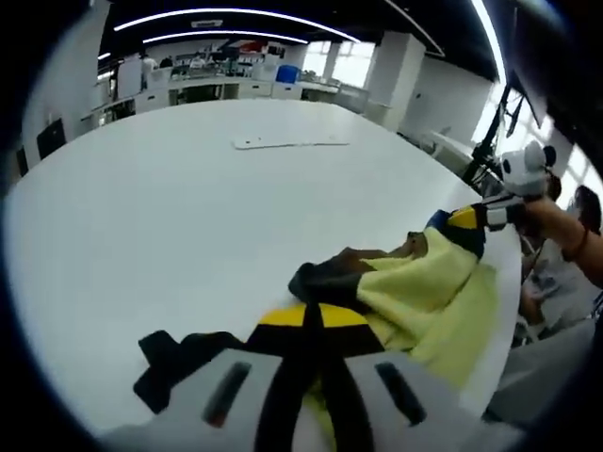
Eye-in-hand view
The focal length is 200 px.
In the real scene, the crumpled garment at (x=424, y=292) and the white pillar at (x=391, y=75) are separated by 469.5 centimetres, point to point.
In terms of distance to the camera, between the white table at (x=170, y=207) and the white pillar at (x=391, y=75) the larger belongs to the white pillar.
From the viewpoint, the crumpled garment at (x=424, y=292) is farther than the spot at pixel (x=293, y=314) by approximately 5.9 centimetres.
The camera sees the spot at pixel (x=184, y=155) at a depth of 31.3 centimetres.
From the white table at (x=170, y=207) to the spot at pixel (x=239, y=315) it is 17.3 centimetres.
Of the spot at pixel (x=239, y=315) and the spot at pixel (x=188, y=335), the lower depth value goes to the spot at pixel (x=188, y=335).
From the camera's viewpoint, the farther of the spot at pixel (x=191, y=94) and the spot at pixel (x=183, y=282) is the spot at pixel (x=191, y=94).
